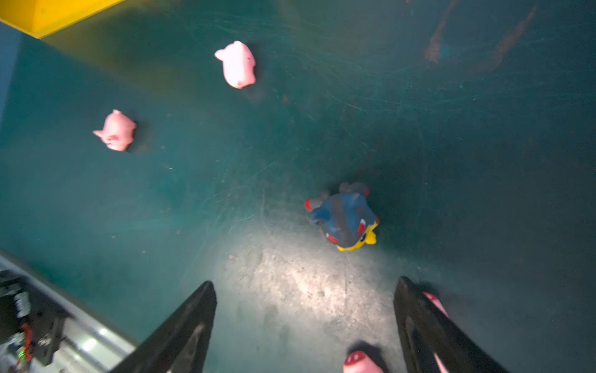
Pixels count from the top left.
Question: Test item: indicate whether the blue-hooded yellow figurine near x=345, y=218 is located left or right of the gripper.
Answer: right

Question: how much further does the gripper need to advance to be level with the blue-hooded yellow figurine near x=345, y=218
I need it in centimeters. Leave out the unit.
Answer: 3.9

